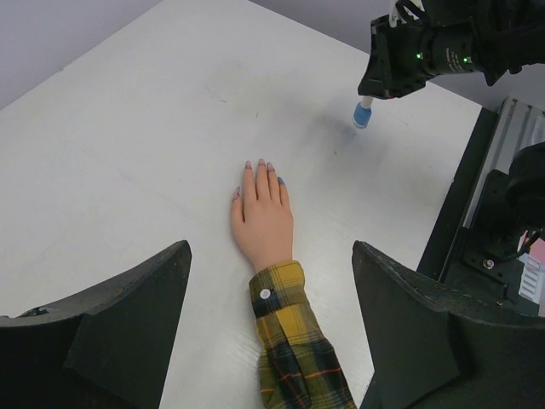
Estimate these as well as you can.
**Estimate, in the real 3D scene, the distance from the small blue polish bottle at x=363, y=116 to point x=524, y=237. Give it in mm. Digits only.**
307

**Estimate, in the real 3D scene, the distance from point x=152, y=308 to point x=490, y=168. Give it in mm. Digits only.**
635

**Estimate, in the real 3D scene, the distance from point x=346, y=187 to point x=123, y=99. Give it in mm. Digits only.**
414

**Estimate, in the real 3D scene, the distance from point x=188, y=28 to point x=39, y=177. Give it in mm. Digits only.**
418

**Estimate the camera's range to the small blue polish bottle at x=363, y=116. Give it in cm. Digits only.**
54.6

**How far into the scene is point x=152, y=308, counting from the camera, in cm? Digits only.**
10.3

